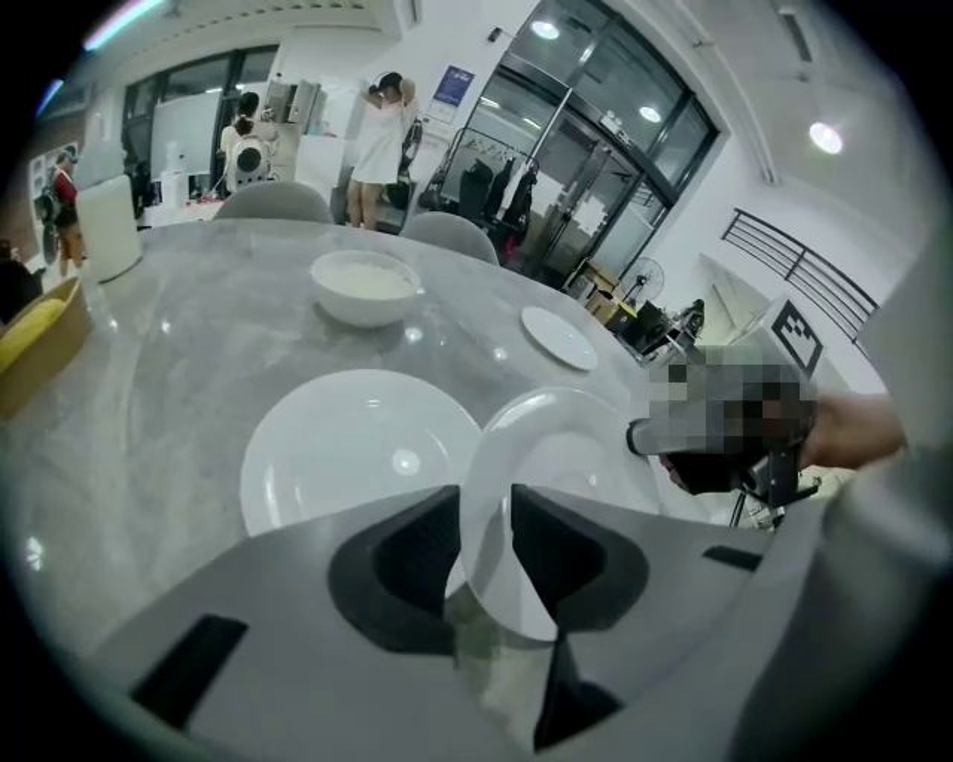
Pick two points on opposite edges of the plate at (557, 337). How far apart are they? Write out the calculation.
Physical span: about 16.0 cm
Edges: (523, 309), (596, 367)
Apparent span = sqrt((596 - 523)^2 + (367 - 309)^2) = 93 px
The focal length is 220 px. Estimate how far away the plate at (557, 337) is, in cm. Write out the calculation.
Distance from the camera = focal length * physical span / apparent span = 220 * 16.0 / 93 = 37.8 cm
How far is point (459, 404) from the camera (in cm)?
19.3
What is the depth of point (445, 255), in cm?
44.0
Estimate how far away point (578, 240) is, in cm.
319.5
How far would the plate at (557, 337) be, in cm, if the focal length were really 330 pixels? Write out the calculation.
Distance from the camera = focal length * physical span / apparent span = 330 * 16.0 / 93 = 56.8 cm
